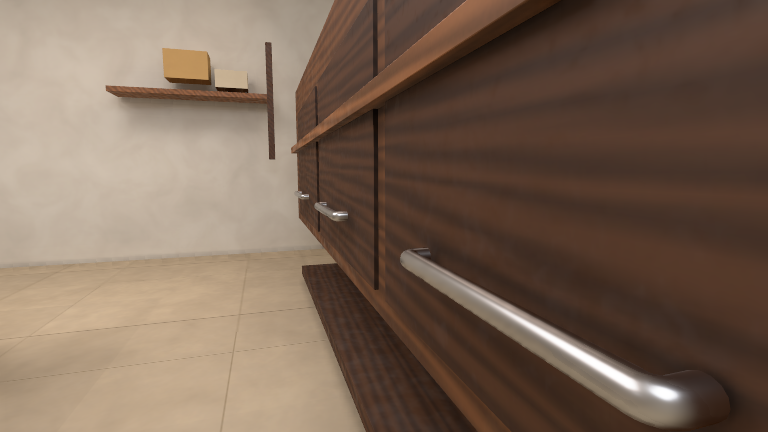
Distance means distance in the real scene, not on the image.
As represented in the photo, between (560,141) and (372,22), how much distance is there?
61.5 cm

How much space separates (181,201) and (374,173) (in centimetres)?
310.4

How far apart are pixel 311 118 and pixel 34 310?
6.110 feet

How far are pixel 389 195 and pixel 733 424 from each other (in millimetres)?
576

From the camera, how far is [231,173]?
3499 millimetres

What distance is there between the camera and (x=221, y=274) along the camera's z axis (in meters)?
2.86

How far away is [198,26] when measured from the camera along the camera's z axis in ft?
10.83

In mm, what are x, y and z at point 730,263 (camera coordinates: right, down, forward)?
(177, 24, 200)

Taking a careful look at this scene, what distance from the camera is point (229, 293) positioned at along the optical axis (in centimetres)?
240.9

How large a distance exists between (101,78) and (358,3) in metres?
3.16

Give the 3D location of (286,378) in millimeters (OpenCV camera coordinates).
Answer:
(-352, 586, 1412)

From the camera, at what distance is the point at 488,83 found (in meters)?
0.41

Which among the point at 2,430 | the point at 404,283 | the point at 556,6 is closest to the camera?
the point at 556,6

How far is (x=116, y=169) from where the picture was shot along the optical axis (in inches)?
127.29

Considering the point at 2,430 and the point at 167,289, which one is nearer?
the point at 2,430

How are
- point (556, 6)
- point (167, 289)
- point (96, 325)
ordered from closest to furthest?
point (556, 6) < point (96, 325) < point (167, 289)

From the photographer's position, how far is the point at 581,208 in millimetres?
293

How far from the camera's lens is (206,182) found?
3.45 meters

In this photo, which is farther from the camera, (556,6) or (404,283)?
(404,283)

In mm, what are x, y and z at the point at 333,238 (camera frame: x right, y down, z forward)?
(-173, 77, 1338)

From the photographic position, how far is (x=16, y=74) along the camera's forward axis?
9.759 ft

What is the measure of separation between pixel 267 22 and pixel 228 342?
2878 millimetres
